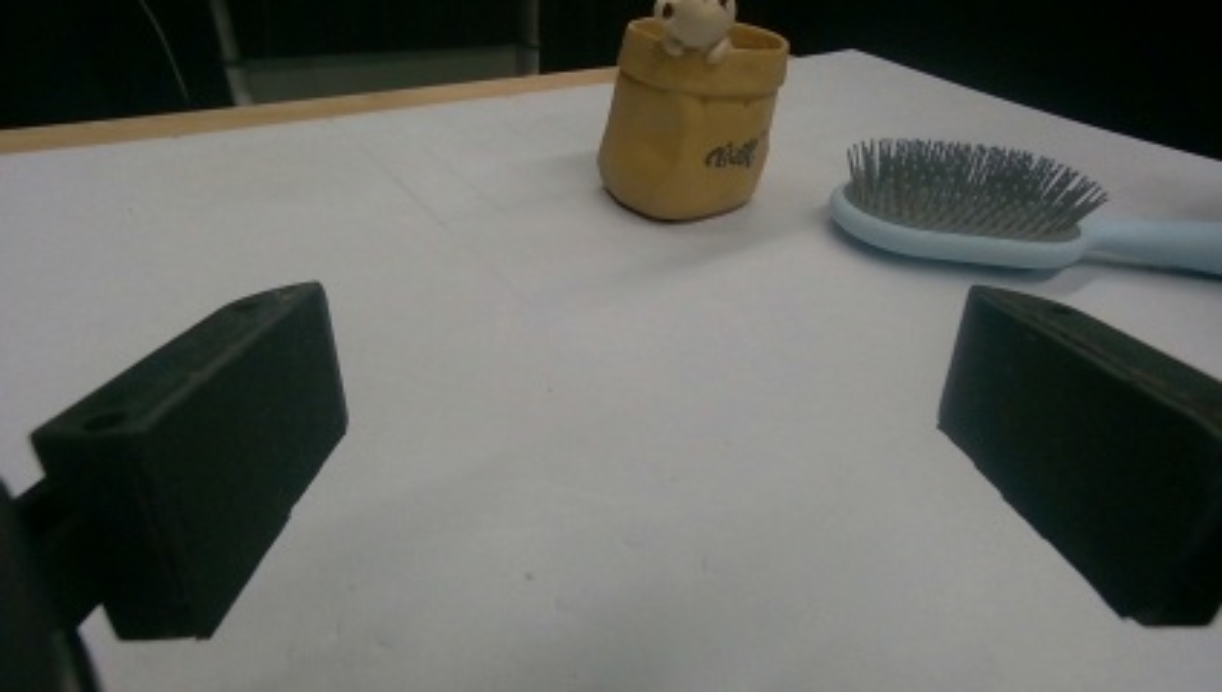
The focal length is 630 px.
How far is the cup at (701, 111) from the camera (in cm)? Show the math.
True size ≈ 7.5 cm
Opposite edges: (613, 93), (772, 126)
Size in the image = √((772 − 613)² + (126 − 93)²) = 162 px
Distance from the camera = focal length × true size ÷ size in the image = 630 × 7.5 ÷ 162 = 29.2 cm
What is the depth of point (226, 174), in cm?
29.5
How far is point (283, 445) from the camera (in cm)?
7.4
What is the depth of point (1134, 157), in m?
0.455
